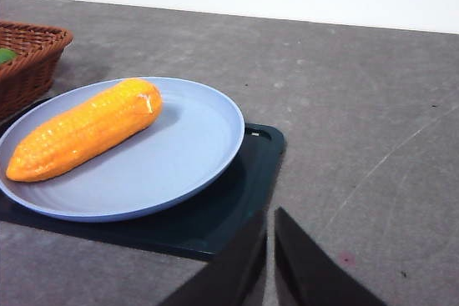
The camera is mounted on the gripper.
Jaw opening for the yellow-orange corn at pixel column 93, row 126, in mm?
43 mm.
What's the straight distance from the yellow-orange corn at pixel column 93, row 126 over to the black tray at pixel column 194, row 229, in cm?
12.3 cm.
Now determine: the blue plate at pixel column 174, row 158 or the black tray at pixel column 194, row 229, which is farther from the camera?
The blue plate.
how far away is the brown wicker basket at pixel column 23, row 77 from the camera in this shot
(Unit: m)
0.377 m.
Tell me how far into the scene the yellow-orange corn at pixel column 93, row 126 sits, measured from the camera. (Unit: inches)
12.0 in.
